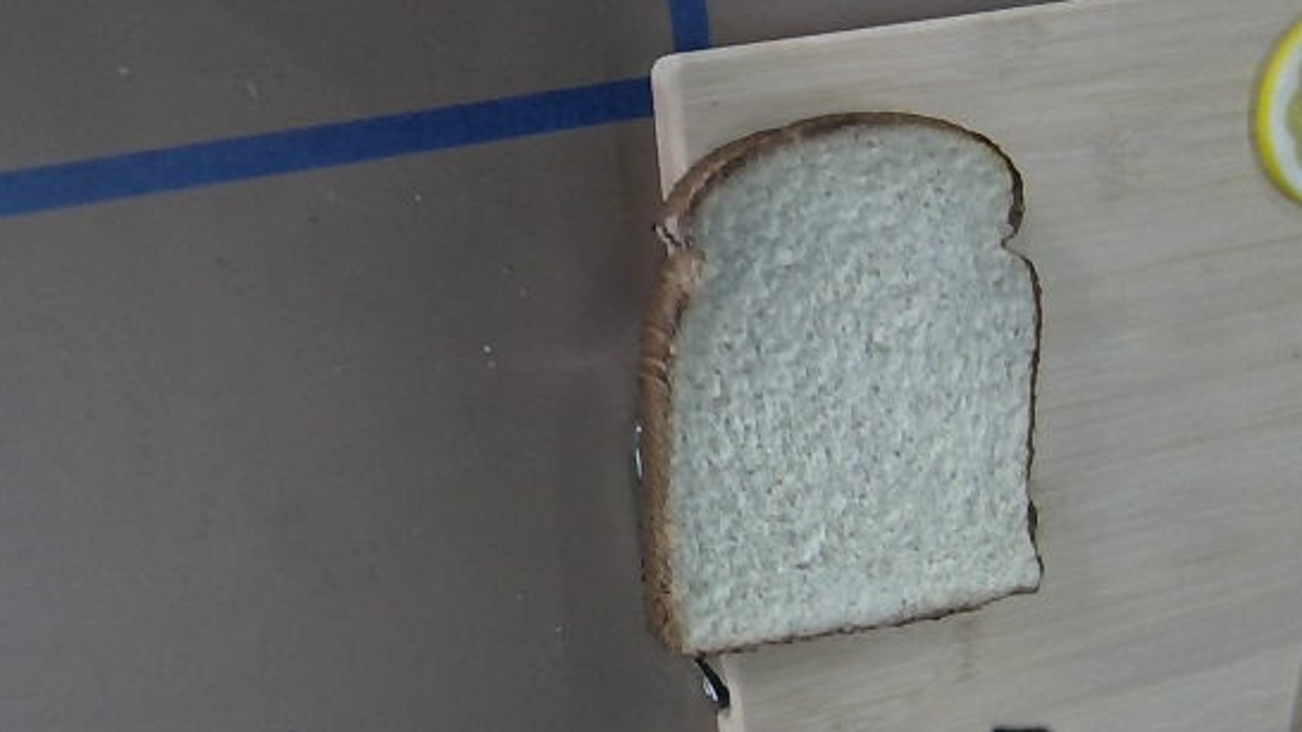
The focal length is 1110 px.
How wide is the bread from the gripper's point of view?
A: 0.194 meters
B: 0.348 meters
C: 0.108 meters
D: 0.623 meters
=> C
